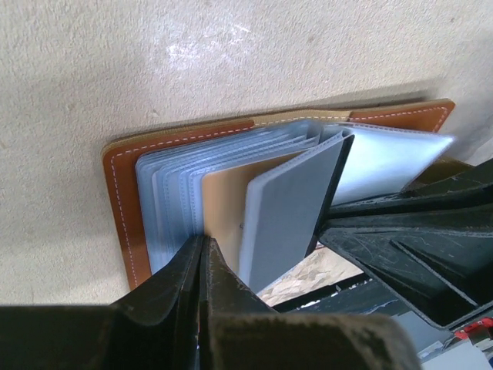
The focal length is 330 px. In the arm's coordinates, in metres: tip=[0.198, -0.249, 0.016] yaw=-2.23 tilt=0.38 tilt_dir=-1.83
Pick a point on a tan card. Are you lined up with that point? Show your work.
Tan card: at (223, 204)
Going straight down, the gripper lands at: (192, 221)
Offset right in the picture: about 0.009 m
Offset up in the picture: about 0.020 m
Picture right, in the arm's axes = (cos(yaw), sin(yaw)) = (cos(-2.23), sin(-2.23)) = (-0.612, -0.790)
Picture up, in the arm's axes = (-sin(yaw), cos(yaw)) = (0.790, -0.612)
Move = offset right * picture right + offset up * picture up = 0.009 * (-0.612, -0.790) + 0.020 * (0.790, -0.612) = (0.010, -0.019) m
Target = tip + move = (0.198, -0.249) + (0.010, -0.019) = (0.208, -0.268) m
Distance to move = sqrt(0.010^2 + (-0.019)^2) = 0.021 m
Lined up (within 0.02 m)? 0.021 >= 0.02, so no
